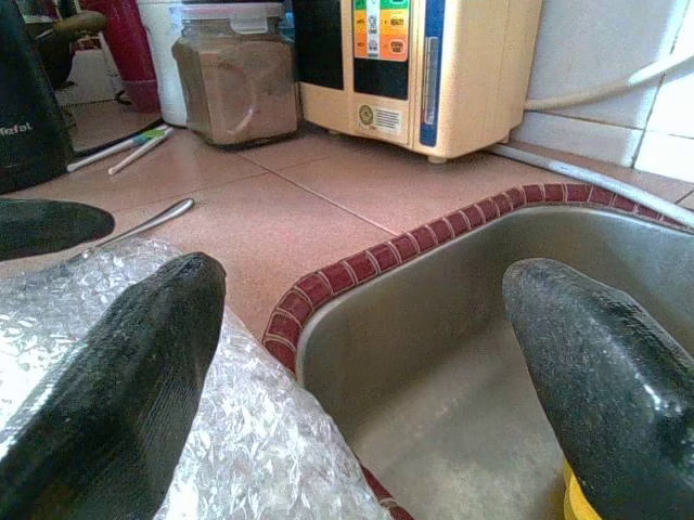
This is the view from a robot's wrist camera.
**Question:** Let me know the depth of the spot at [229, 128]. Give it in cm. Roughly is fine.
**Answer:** Around 46 centimetres.

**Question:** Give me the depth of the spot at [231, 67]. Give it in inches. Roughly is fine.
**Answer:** I'd estimate 17 inches.

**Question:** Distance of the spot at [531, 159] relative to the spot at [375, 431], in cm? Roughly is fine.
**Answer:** roughly 29 centimetres

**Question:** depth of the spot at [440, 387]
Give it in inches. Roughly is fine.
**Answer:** Estimated at 14 inches.

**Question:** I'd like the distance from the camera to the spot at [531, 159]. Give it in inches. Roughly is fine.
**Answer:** I'd say 16 inches.

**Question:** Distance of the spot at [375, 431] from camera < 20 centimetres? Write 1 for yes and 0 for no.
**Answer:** 0

